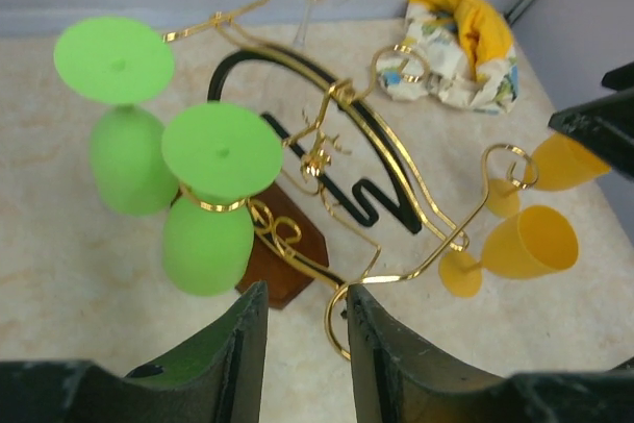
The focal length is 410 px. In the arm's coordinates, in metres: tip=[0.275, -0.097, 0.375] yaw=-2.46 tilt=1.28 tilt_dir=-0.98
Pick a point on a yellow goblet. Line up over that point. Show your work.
Yellow goblet: at (520, 246)
Spot straight below the gripper: (231, 373)
Offset right in the picture ≈ 0.298 m
Offset up in the picture ≈ 0.128 m
Picture right, in the arm's axes = (cos(yaw), sin(yaw)) = (cos(-2.46), sin(-2.46)) = (-0.777, -0.630)
Picture up, in the arm's axes = (-sin(yaw), cos(yaw)) = (0.630, -0.777)
Move = offset right * picture right + offset up * picture up = 0.298 * (-0.777, -0.630) + 0.128 * (0.630, -0.777) = (-0.151, -0.287) m
Target = tip + move = (0.275, -0.097) + (-0.151, -0.287) = (0.124, -0.384) m
Distance to move = sqrt((-0.151)^2 + (-0.287)^2) = 0.324 m
Lined up before the move (within 0.02 m)? 0.324 >= 0.02, so no
